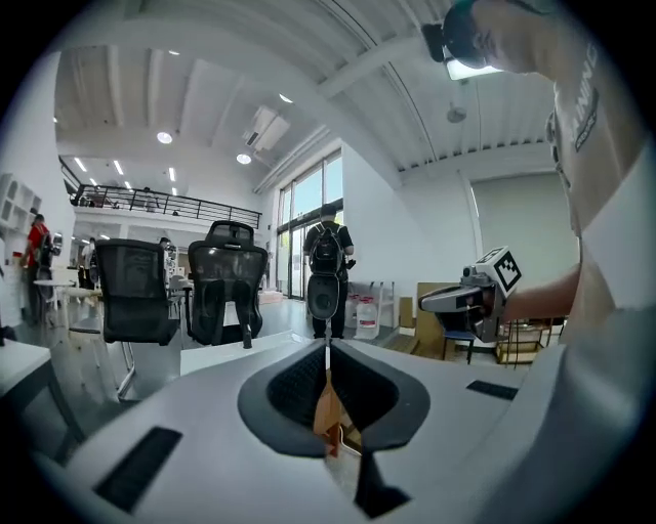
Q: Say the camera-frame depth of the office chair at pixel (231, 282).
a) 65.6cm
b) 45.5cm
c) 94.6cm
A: c)
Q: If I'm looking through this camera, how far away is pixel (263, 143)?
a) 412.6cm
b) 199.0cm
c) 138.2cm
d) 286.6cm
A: a)
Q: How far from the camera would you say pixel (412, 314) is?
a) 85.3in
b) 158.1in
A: a)
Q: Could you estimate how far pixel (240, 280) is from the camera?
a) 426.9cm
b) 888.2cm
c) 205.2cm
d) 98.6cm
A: d)
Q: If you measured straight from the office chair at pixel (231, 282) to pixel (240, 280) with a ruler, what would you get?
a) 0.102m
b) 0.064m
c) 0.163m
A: b)
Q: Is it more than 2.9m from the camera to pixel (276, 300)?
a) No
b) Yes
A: b)
